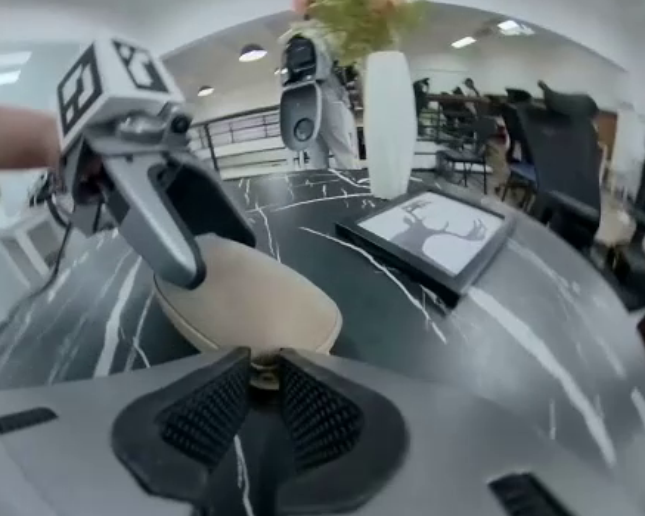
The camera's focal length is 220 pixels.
In this picture, how far from the camera is the case located at [247, 294]? [centimetres] Answer in a sentence. If something is missing from the image, reply "N/A".
That's 12.3 cm.
